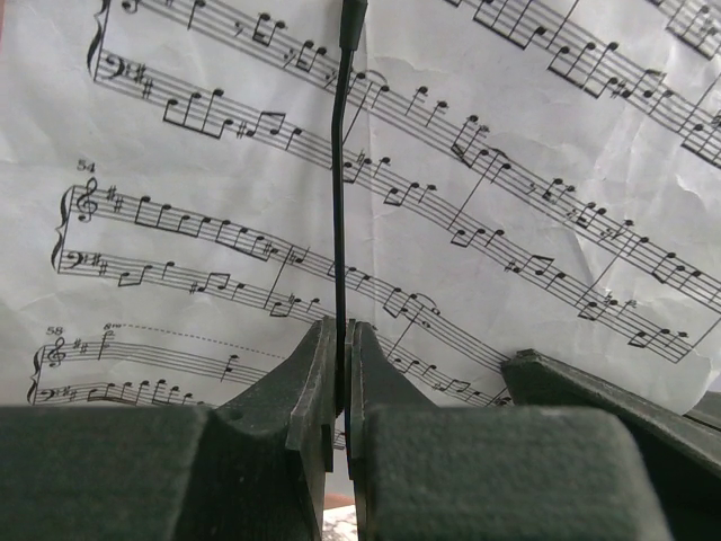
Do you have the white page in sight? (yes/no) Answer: yes
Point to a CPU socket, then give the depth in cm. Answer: I'd need a view that shows the CPU socket, and this one doesn't.
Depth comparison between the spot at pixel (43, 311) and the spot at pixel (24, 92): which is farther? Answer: Of the spot at pixel (43, 311) and the spot at pixel (24, 92), the camera is farther from the spot at pixel (43, 311).
